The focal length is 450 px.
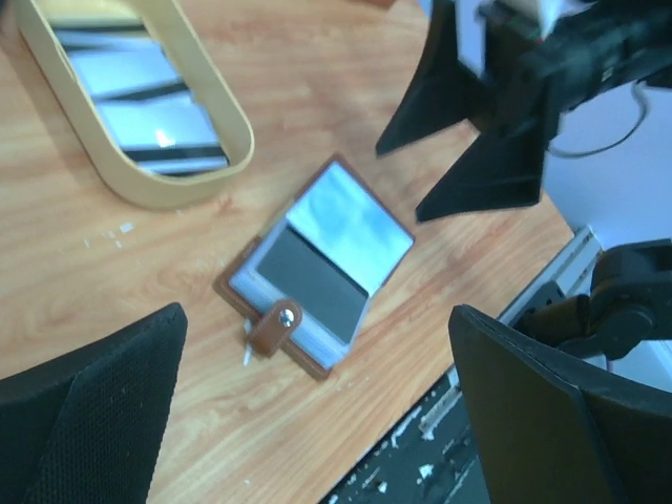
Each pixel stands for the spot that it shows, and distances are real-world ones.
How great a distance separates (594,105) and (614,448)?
0.70 meters

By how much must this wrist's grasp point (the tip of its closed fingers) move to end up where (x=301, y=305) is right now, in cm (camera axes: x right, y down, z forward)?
(-1.8, 1.7, 16.4)

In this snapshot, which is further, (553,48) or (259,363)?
(259,363)

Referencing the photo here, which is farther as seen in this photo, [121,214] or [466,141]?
[466,141]

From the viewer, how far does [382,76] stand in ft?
1.80

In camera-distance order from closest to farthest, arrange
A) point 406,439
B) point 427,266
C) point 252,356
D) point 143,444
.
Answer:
point 143,444, point 252,356, point 406,439, point 427,266

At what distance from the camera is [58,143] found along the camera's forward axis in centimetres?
28.1

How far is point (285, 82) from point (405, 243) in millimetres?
199

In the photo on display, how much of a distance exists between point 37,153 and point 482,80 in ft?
0.98

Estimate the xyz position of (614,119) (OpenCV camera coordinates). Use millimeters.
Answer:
(388, -185, 641)

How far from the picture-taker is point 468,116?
14.47 inches

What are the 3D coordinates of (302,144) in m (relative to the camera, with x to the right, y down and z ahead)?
(-0.031, -0.098, 0.415)

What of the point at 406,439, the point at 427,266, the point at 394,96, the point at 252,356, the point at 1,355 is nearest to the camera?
the point at 1,355

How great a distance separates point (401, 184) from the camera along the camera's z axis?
47.9 cm

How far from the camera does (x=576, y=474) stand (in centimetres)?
7.7

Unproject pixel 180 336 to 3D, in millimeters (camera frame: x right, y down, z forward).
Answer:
(-49, 27, 140)

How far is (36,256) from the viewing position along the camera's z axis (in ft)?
0.81

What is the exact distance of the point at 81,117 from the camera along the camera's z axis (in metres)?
0.27

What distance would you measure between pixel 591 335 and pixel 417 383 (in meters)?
0.17

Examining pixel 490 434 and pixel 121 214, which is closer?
pixel 490 434

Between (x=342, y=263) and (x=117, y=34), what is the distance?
0.796 ft

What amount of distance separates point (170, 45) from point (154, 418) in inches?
12.57

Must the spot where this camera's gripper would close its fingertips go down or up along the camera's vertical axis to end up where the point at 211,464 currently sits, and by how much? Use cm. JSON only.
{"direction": "down", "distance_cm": 10.2}

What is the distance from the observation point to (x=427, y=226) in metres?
0.47

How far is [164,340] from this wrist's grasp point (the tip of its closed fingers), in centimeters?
4.9

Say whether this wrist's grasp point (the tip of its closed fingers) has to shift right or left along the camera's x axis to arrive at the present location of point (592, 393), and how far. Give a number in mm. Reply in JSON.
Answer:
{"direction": "right", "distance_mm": 49}

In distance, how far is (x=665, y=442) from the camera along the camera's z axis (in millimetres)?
58
